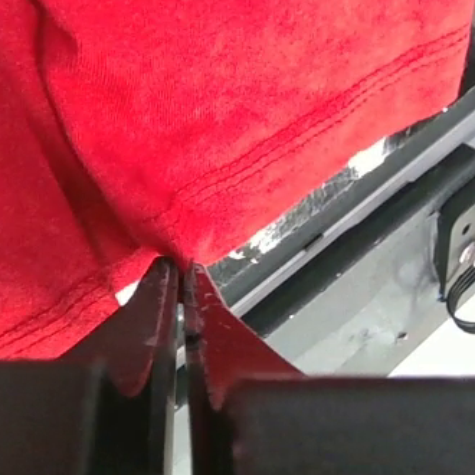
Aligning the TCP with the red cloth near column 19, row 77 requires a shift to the left.
